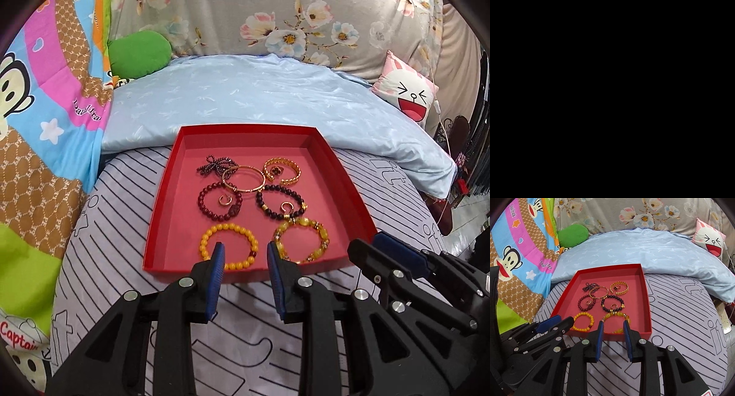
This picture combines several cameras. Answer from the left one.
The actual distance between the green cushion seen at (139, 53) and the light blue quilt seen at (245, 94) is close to 62 cm.
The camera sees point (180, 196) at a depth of 25 cm.
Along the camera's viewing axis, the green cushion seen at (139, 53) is 55 cm out.
